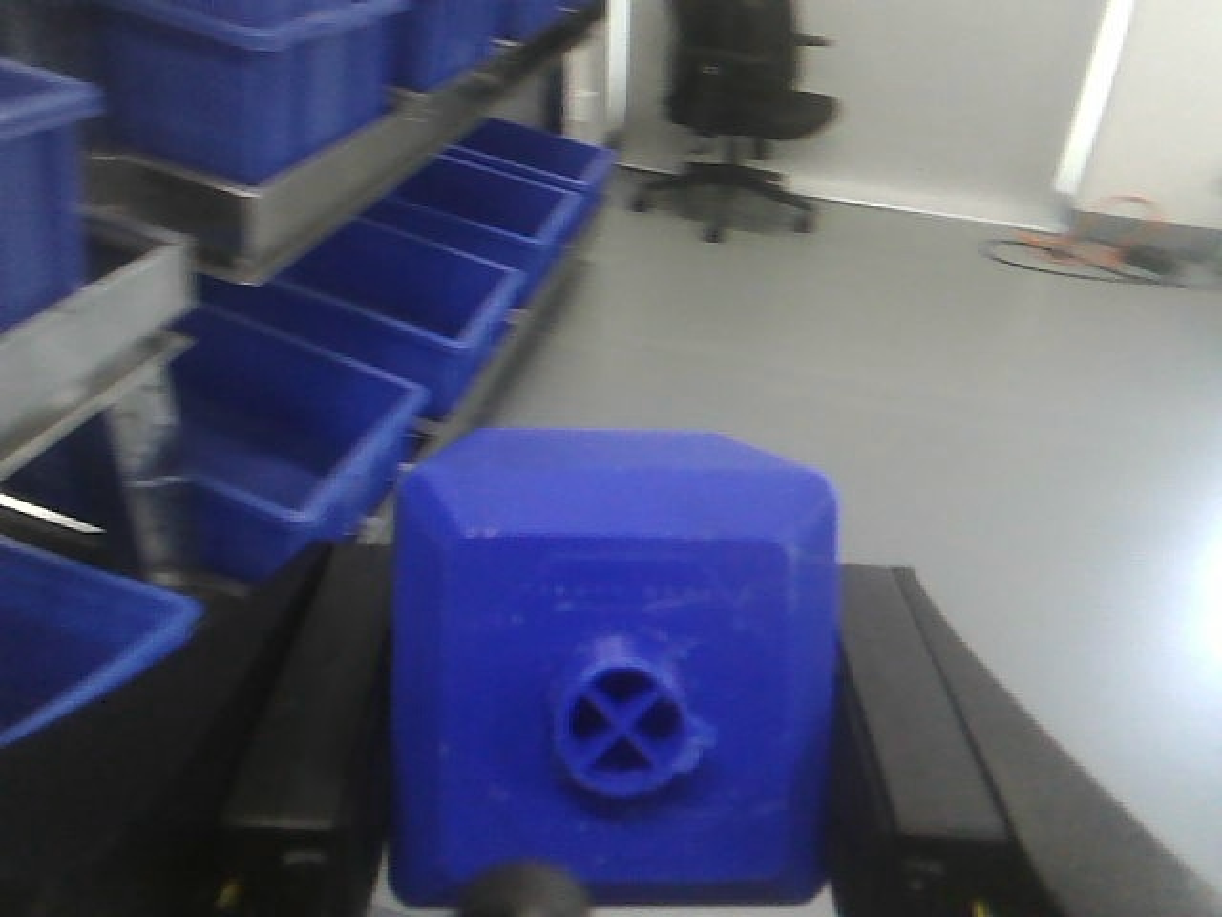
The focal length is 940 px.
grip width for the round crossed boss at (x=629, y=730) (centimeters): 1.2
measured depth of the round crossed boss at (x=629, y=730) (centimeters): 8.7
